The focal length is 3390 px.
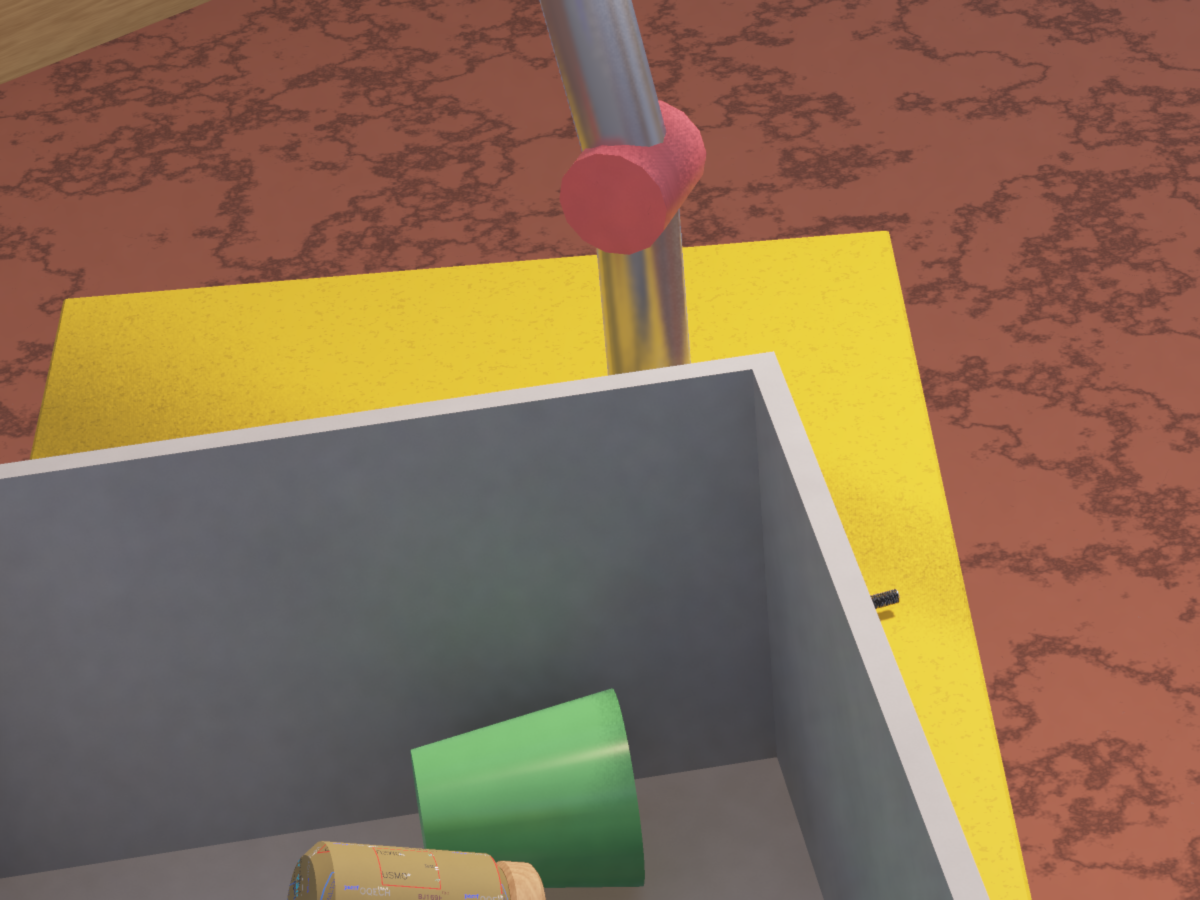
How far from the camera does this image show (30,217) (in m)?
3.75

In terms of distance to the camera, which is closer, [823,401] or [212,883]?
[212,883]

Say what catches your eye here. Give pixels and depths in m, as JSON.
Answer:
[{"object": "cup", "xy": [539, 794], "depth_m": 1.498}]

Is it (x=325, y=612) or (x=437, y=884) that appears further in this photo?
(x=325, y=612)

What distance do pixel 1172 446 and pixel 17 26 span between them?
5.184 feet

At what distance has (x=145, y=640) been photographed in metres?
1.54

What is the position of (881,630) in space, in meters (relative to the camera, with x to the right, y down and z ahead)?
(0.111, 0.071, 1.333)

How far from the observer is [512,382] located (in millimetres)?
1946

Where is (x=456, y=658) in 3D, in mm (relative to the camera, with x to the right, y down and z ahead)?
(-66, 96, 1567)

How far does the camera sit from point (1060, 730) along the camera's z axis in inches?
110.99

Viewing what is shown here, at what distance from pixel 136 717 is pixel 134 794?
4.4 cm

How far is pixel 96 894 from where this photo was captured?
1577 mm

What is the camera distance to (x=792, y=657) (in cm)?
151.8

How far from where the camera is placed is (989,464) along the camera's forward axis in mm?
3172

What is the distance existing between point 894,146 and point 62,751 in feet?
7.52

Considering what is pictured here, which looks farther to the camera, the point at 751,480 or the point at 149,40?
the point at 149,40

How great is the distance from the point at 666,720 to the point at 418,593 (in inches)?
5.62

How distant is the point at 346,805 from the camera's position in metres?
1.60
